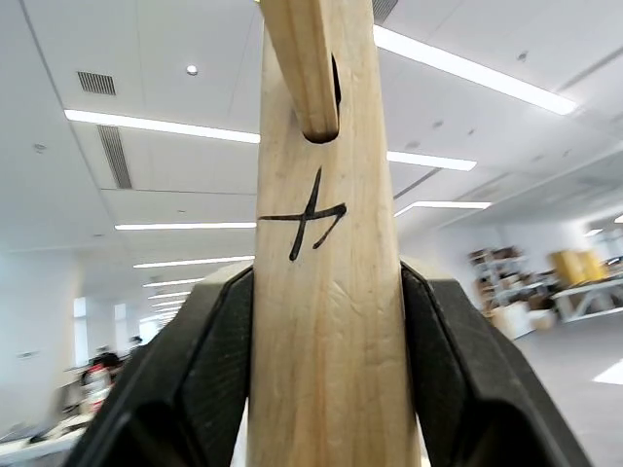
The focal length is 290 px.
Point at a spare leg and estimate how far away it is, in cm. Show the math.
Location: (325, 195)
Opposite edges: (256, 233), (395, 233)
Apparent span = 395 - 256 = 139 px
Physical span ~ 4.2 cm
Distance = focal length * physical span / apparent span = 290 * 4.2 / 139 = 8.8 cm
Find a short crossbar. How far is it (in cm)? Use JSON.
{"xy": [303, 58], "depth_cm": 6.8}
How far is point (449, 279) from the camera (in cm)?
7.5
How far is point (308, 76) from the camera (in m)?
0.072
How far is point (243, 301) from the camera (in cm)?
7.9
